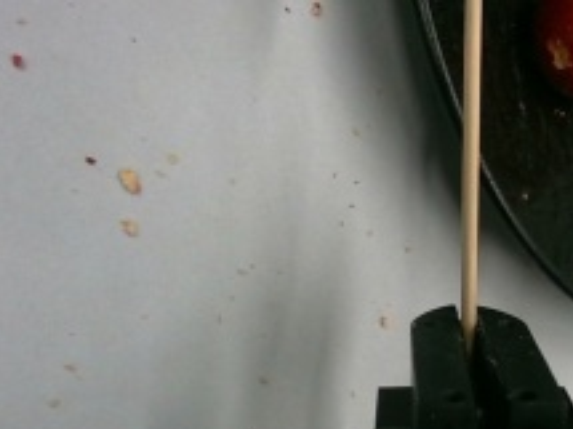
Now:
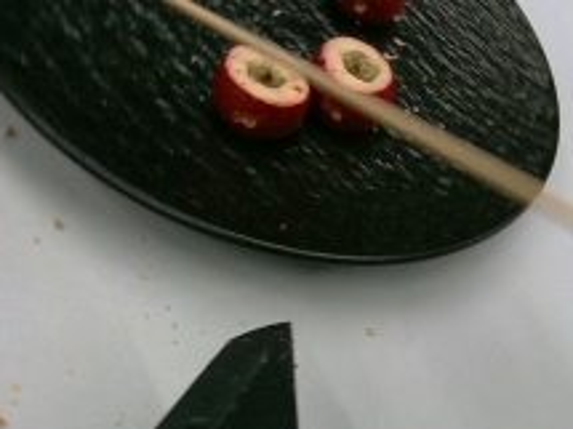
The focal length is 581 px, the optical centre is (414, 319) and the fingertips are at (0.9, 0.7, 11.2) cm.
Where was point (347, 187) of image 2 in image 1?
out of view
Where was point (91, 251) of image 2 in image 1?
[330, 66]
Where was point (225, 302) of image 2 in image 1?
[406, 214]
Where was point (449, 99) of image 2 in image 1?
out of view
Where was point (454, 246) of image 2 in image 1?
out of view
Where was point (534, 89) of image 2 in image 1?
out of view
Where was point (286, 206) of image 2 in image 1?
[532, 172]
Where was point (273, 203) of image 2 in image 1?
[524, 160]
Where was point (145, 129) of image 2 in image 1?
out of view
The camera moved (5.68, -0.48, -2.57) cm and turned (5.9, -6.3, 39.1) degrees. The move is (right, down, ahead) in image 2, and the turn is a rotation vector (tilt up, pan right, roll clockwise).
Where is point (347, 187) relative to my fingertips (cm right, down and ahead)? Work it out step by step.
In image 1: out of view, so can't triangulate
Estimated depth ≈ 18.7 cm
Right of the camera = (x - centre x) × depth / focal length = (347 - 414) × 18.7 / 581 = -2.2 cm
Down from the camera = (y - centre y) × depth / focal length = (187 - 319) × 18.7 / 581 = -4.2 cm
From the fingertips = (right, down, depth) - fingertips = (-2.2, -4.2, 18.7) - (0.9, 0.7, 11.2) = (-3.1, -4.9, 7.5) cm
Is that point where the fingertips would close? no
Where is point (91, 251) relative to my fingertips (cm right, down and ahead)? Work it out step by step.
In image 1: (330, 66)
Lens distortion: small
With the camera's turn undone = (330, 66) rotated by (-5.9, 6.3, -39.1) degrees = (278, 217)
Shift in x = 278 - 91 = 187 px
Pixels from centre = 278 - 414 = -136 px
Depth = (focal length × move right - pixels from centre × move ahead) / shift = (581 × 5.68 - (-136) × (-2.57)) / 187 = (3300.08 - 349.52) / 187 = 2950.56 / 187 = 15.8 cm
Right of the camera = (x - centre x) × depth / focal length = (91 - 414) × 15.8 / 581 = -8.8 cm
Down from the camera = (y - centre y) × depth / focal length = (251 - 319) × 15.8 / 581 = -1.8 cm
From the fingertips = (right, down, depth) - fingertips = (-8.8, -1.8, 15.8) - (0.9, 0.7, 11.2) = (-9.7, -2.5, 4.6) cm
Is that point where the fingertips would close? no
